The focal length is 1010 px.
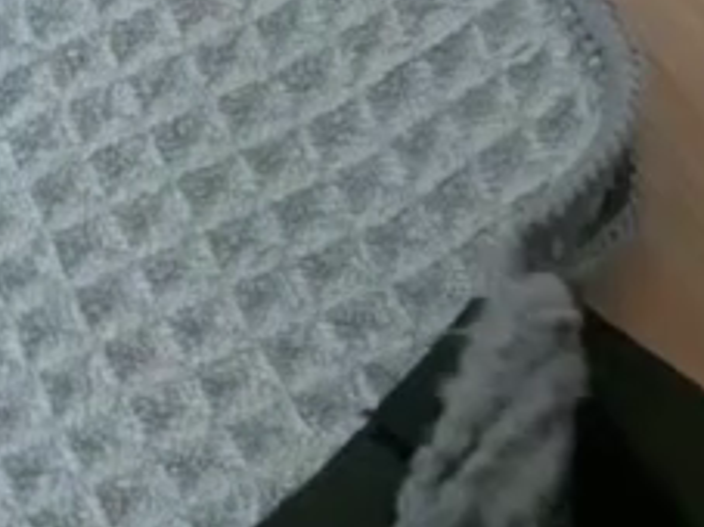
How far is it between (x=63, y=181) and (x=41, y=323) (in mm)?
19

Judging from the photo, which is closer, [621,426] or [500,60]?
[621,426]

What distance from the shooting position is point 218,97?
135mm

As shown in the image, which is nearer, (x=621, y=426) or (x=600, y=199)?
(x=621, y=426)

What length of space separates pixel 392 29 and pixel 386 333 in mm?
40

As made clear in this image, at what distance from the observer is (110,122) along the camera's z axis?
0.451ft

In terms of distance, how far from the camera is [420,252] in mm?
127

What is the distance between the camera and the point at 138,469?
0.133 meters

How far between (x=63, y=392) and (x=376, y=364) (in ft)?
0.136

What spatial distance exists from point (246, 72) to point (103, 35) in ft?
0.068

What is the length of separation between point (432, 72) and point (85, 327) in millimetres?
56

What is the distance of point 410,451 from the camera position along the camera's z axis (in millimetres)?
72

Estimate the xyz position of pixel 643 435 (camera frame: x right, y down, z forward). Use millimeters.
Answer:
(21, 12, 73)

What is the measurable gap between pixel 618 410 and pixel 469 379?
0.013 meters

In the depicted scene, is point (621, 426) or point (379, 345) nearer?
point (621, 426)

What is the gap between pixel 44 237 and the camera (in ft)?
0.452

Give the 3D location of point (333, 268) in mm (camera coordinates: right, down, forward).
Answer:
(-2, 0, 130)

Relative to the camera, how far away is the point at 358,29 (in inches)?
5.21

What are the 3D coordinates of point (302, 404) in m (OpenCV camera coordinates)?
(-0.006, 0.017, 0.129)

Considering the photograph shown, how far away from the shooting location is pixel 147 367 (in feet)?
0.440

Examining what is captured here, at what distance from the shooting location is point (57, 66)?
5.48 inches
